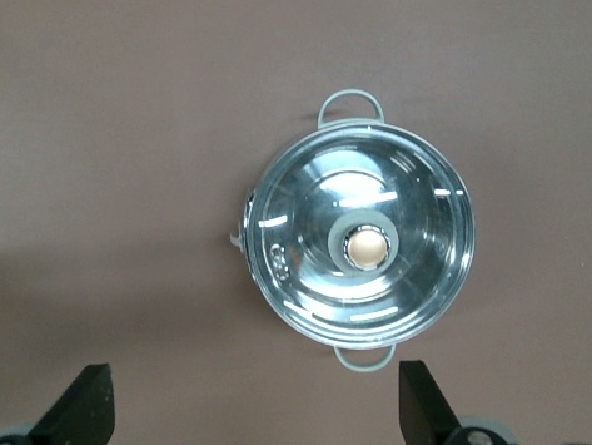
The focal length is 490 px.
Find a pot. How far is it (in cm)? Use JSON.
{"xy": [356, 238], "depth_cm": 46.6}
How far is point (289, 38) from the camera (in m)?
0.63
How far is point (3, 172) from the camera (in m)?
0.65
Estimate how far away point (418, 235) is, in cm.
58.1
